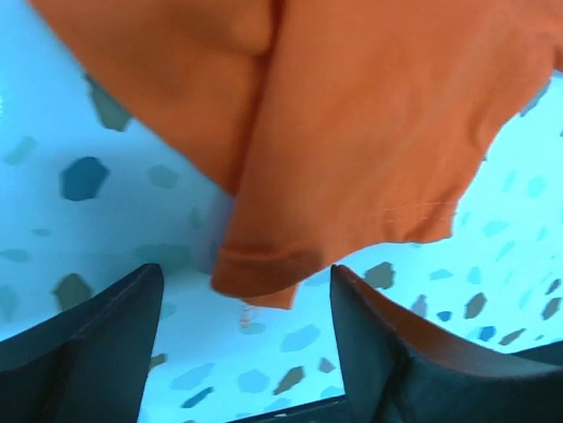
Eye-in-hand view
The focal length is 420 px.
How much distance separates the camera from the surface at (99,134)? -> 119 mm
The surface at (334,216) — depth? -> 158 mm
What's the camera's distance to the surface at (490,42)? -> 149 mm
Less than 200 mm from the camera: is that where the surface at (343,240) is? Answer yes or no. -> yes
